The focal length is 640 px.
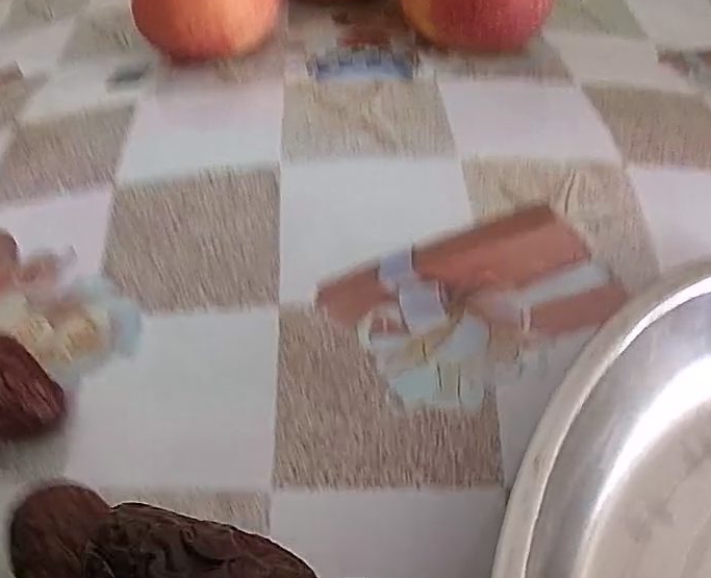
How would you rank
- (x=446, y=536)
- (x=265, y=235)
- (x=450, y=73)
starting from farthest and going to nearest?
(x=450, y=73)
(x=265, y=235)
(x=446, y=536)

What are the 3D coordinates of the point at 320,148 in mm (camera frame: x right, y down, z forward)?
(-12, -53, 239)

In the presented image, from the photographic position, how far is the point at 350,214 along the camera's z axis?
0.219 meters

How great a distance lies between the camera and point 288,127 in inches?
9.80

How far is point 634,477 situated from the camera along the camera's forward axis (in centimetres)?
16.3

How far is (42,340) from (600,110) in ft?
0.779

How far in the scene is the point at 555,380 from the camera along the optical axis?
18.3cm

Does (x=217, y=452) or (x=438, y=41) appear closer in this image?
(x=217, y=452)

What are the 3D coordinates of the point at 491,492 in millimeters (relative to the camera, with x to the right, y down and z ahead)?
(38, 53, 166)

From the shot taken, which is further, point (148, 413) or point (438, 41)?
point (438, 41)

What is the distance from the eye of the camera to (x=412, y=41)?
0.295 m

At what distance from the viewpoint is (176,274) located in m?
0.210

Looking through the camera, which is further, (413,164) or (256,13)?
(256,13)

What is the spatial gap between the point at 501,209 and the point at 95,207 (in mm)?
149

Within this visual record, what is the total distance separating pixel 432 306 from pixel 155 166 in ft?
0.400

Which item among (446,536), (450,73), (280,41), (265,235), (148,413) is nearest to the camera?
(446,536)

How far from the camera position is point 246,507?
0.540 feet

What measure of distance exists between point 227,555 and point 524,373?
11.1cm

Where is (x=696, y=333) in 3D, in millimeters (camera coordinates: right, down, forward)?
(102, 7, 171)

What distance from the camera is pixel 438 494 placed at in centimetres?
16.6

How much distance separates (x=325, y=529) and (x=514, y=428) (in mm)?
61

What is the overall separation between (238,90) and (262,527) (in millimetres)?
189

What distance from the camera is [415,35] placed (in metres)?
0.299
